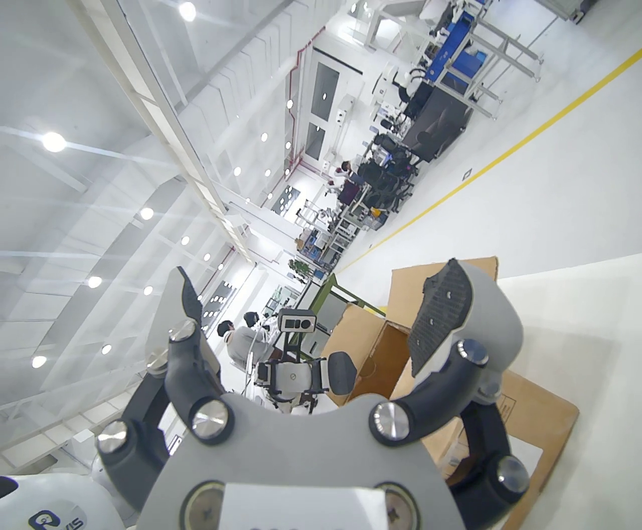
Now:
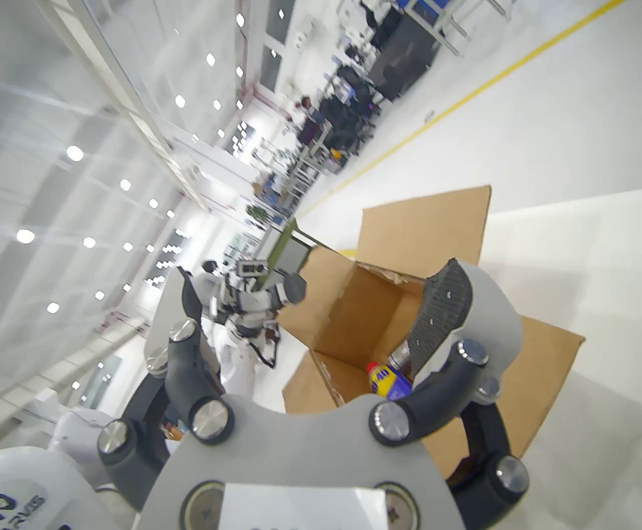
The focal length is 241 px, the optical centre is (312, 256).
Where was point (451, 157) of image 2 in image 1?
[490, 212]
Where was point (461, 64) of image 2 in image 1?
[495, 125]
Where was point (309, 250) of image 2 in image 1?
[346, 306]
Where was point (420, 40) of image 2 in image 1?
[451, 107]
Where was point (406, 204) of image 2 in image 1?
[430, 266]
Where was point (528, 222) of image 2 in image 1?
[562, 283]
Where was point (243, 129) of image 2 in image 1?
[289, 192]
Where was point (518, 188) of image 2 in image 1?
[566, 242]
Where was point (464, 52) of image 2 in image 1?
[496, 114]
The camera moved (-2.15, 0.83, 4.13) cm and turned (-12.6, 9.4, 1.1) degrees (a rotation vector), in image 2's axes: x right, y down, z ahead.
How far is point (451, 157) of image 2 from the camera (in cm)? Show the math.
In image 1: (490, 212)
Lens distortion: too large to triangulate
Depth ≈ 184.0 cm
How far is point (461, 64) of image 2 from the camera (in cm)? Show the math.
In image 1: (495, 125)
Lens distortion: too large to triangulate
Depth ≈ 239.8 cm
